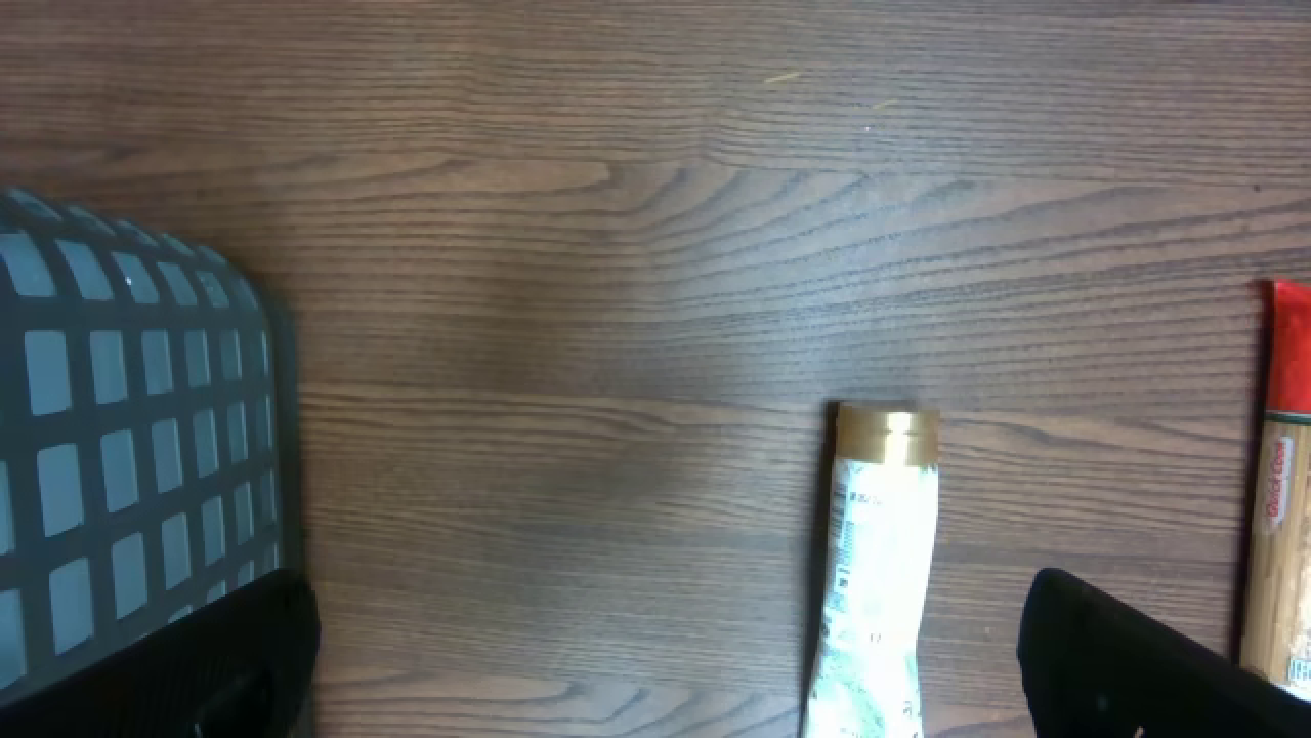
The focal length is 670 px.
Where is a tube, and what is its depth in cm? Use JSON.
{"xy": [863, 704], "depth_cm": 32.8}
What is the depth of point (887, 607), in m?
0.312
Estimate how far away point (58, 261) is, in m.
0.213
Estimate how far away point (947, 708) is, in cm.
36.9
